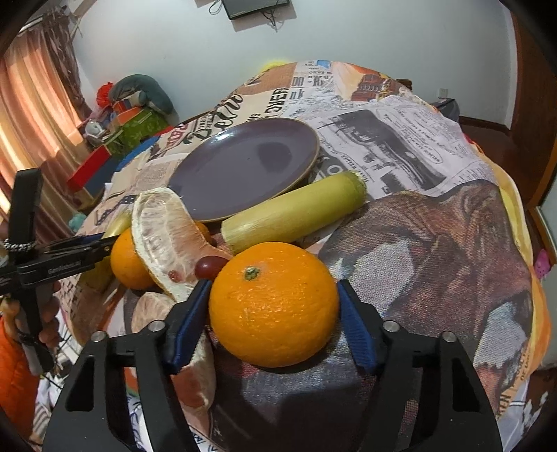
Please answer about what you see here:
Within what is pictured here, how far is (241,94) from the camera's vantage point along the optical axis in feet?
1.706

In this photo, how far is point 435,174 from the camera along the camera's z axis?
0.596ft

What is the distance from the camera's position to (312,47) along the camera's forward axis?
39.38 inches

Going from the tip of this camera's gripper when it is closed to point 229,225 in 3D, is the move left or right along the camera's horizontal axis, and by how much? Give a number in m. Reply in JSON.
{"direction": "left", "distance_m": 0.029}

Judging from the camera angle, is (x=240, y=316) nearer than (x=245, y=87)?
Yes

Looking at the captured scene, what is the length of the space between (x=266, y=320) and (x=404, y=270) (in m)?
0.099

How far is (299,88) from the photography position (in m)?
0.466

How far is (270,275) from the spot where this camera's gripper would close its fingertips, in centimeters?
4.1

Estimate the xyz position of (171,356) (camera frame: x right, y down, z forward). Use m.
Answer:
(-0.035, 0.044, 0.060)

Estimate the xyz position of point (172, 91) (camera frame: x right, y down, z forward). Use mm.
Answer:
(-791, -1105, 1311)

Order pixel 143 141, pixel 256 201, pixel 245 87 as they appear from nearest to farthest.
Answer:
pixel 256 201
pixel 245 87
pixel 143 141

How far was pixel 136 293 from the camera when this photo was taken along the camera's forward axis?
163mm

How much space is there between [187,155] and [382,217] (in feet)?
0.886

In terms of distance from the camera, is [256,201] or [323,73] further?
[323,73]

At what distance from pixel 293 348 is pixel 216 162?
9.97 inches

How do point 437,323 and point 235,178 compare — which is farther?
point 235,178

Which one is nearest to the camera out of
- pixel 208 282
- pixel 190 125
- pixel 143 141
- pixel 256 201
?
pixel 208 282

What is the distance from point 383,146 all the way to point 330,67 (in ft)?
1.598

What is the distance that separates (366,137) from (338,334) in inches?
8.87

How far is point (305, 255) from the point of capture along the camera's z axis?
102 millimetres

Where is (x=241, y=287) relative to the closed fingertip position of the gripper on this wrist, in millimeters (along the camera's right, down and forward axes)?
(-15, -12, -38)

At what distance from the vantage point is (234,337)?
0.276 feet

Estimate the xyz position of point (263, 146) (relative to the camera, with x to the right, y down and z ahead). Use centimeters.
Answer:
(-1.1, -10.8, 25.9)

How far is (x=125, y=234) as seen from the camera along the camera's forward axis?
0.159 meters

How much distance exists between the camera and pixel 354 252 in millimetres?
138

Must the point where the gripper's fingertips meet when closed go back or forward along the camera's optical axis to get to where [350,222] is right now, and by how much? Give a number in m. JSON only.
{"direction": "forward", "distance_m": 0.027}

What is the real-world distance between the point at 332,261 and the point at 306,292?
5.8 cm
